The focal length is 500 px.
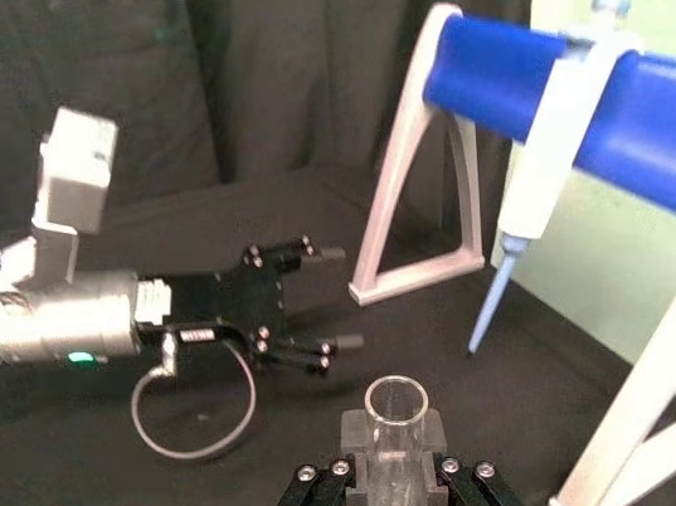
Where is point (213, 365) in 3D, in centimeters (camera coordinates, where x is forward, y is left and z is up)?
(44.1, 11.1, -10.1)

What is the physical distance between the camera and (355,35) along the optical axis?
723 mm

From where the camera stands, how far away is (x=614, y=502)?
0.316 meters

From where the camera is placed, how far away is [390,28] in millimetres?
726

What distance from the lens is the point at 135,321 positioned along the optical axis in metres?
0.320

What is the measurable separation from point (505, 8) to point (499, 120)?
45.2 cm

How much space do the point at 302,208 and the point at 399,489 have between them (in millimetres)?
575

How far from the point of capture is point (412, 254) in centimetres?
60.1

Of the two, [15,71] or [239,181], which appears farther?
[239,181]

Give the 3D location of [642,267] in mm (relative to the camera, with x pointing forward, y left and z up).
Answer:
(715, -451, -21)

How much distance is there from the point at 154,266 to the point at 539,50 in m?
0.460

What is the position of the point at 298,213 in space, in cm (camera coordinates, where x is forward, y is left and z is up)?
(69.0, 5.3, 5.4)

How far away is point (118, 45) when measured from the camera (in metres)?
0.611

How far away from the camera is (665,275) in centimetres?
68.8

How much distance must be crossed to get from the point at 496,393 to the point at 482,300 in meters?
0.129

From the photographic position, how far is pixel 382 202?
18.58 inches

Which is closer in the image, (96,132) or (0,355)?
(96,132)

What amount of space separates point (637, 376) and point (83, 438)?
1.271ft

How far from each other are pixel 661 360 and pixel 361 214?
46.6 cm

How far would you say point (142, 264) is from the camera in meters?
0.589

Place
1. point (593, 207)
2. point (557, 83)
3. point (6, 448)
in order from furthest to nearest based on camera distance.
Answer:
point (593, 207) → point (6, 448) → point (557, 83)

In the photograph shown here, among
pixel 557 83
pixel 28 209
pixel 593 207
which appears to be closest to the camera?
pixel 557 83

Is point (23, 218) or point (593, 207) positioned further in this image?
point (593, 207)
